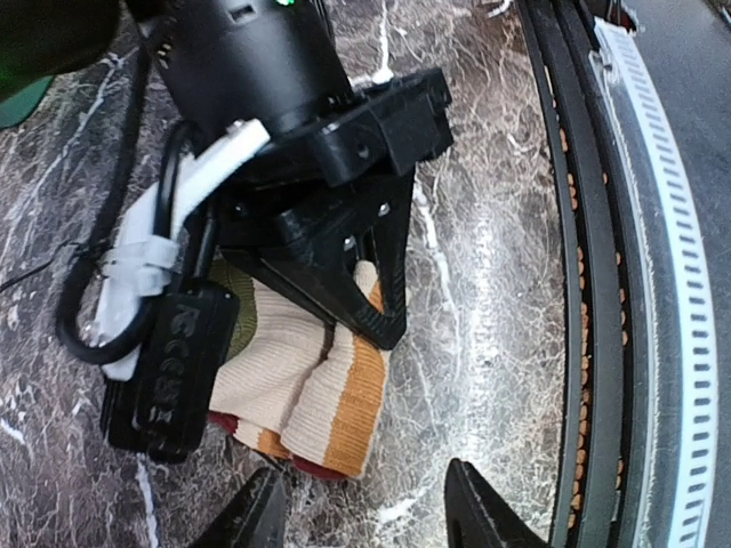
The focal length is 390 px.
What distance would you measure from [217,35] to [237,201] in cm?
5.0

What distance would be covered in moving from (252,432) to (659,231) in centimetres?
26.7

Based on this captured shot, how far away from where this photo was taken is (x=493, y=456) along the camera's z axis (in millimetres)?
168

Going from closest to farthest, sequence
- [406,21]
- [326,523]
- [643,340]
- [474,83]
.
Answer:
[326,523] < [643,340] < [474,83] < [406,21]

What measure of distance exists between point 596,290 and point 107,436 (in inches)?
9.09

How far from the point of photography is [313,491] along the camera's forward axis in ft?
0.533

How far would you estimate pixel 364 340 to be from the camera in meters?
0.158

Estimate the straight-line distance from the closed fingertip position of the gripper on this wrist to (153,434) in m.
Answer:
0.054

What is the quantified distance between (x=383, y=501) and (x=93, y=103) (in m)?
0.331

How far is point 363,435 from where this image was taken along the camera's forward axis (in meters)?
0.149

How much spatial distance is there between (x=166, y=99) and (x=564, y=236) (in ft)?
0.902

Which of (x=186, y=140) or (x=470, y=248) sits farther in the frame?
(x=470, y=248)

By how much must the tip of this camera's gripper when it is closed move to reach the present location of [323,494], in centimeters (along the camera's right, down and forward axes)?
(-1.7, 5.0, 7.2)

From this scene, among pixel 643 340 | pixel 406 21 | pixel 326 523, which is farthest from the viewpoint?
pixel 406 21

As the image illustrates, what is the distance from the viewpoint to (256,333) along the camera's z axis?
17.1cm

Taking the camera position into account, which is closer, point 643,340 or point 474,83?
point 643,340

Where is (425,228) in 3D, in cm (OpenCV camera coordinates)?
(3.7, -2.5, 20.4)

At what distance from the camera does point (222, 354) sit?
9.8 centimetres

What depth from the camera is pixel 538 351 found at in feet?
0.604

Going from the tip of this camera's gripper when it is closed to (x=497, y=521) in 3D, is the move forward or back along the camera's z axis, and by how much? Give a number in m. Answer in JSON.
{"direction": "back", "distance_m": 0.031}

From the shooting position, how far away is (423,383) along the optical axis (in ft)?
0.588

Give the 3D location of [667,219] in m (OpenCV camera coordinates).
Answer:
(0.211, -0.038, 0.206)

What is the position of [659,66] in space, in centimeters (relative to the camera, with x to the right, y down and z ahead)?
(29.2, -20.1, 26.1)

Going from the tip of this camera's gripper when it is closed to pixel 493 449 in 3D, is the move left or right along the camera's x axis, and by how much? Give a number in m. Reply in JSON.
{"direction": "right", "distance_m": 0.064}

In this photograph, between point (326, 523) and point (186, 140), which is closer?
point (186, 140)

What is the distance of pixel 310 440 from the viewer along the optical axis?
0.142 metres

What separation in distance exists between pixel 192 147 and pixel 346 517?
0.540ft
